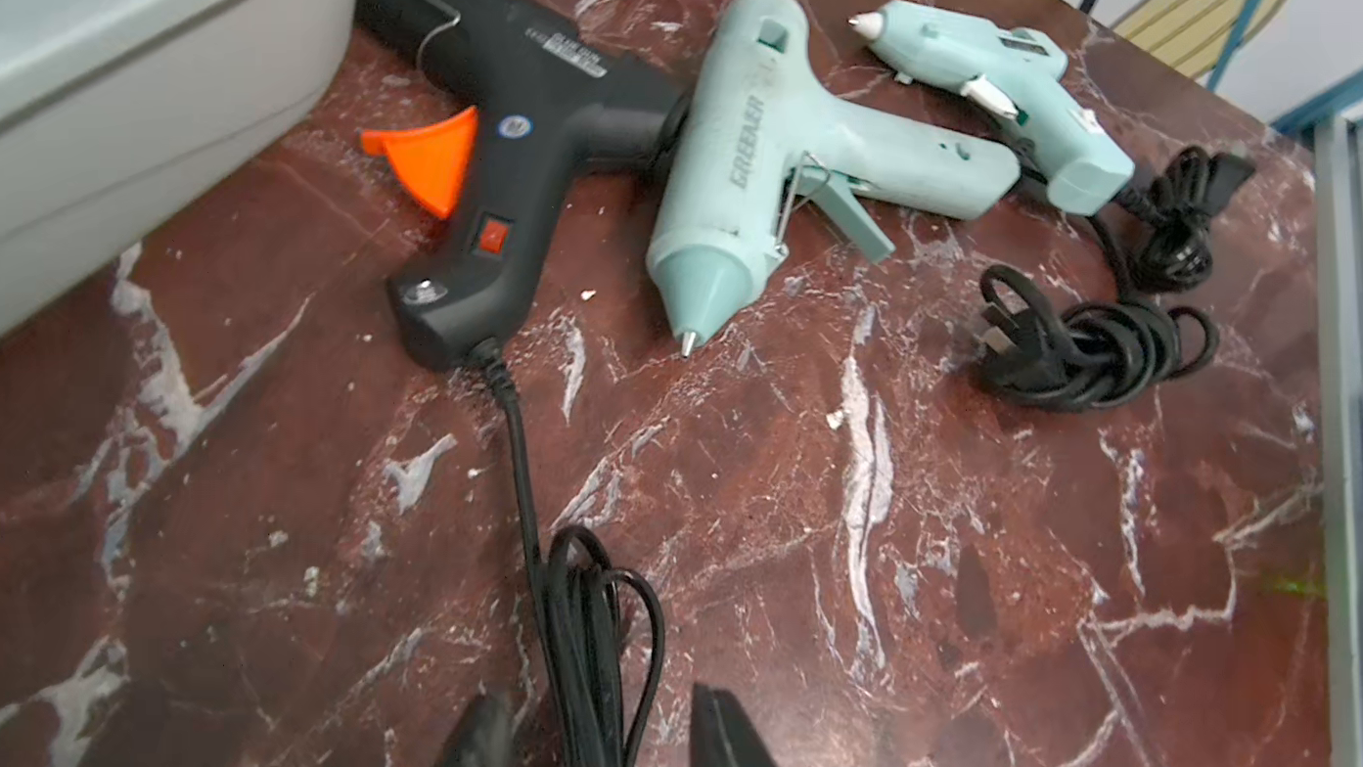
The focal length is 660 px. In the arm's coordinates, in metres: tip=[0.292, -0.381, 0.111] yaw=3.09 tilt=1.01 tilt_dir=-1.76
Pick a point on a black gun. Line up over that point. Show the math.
Black gun: at (534, 137)
Spot straight below the gripper: (519, 732)
Error right in the picture ≈ -0.009 m, ignoring height (the point only appears right of the landing spot because of the viewpoint)
Error up in the picture ≈ 0.169 m
Picture right, in the arm's axes = (cos(yaw), sin(yaw)) = (cos(3.09), sin(3.09)) = (-0.999, 0.052)
Picture up, in the arm's axes = (-sin(yaw), cos(yaw)) = (-0.052, -0.999)
Move = error right × picture right + error up × picture up = -0.009 × (-0.999, 0.052) + 0.169 × (-0.052, -0.999) = (0.000, -0.169) m
Target = tip + move = (0.292, -0.381) + (0.000, -0.169) = (0.292, -0.550) m
Length of the move = √(0.000² + (-0.169)²) = 0.169 m
Lined up to begin with (within 0.02 m)? 0.169 ≥ 0.02, so no
